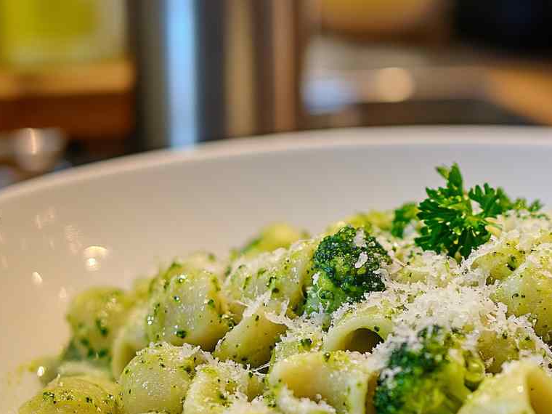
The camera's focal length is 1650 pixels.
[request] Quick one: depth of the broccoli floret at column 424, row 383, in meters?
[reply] 0.355
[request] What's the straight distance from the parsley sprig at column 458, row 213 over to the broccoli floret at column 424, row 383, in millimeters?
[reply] 75
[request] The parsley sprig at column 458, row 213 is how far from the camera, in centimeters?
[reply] 41.7
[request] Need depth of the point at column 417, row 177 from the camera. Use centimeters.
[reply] 53.6
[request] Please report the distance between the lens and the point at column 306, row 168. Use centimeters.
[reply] 53.2
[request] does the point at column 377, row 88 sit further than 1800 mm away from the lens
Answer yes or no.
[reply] no
